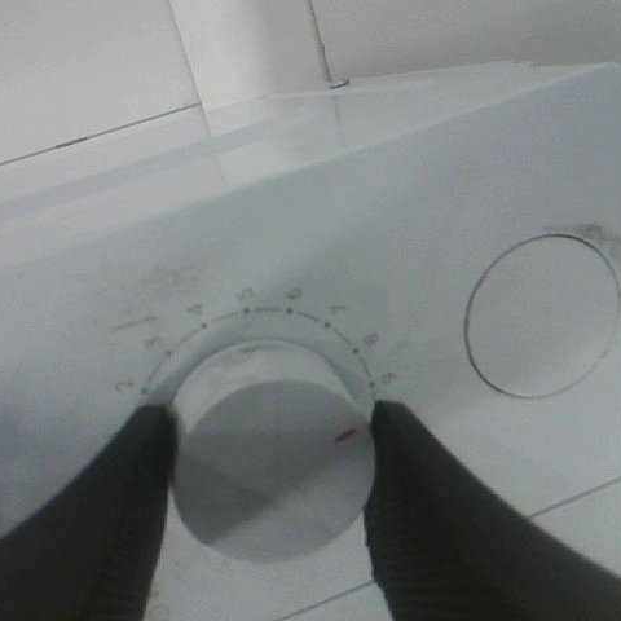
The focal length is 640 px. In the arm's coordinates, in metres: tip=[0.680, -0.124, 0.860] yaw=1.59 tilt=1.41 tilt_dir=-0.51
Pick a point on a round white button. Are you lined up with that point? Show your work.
Round white button: at (541, 318)
Where the gripper would land if lowered vertically: (263, 453)
Error right in the picture ≈ -0.008 m (measured parallel to the ground, though from here the point appears right of the landing spot)
Error up in the picture ≈ -0.009 m (measured parallel to the ground, though from here the point appears above the landing spot)
Picture right, in the arm's axes = (cos(yaw), sin(yaw)) = (cos(1.59), sin(1.59)) = (-0.019, 1.000)
Picture up, in the arm's axes = (-sin(yaw), cos(yaw)) = (-1.000, -0.019)
Move = error right × picture right + error up × picture up = -0.008 × (-0.019, 1.000) + (-0.009) × (-1.000, -0.019) = (0.009, -0.008) m
Goal = tip + move = (0.680, -0.124) + (0.009, -0.008) = (0.689, -0.132) m
Length of the move = √(0.009² + (-0.008)²) = 0.012 m
Lined up (within 0.02 m)? 0.012 < 0.02, so yes
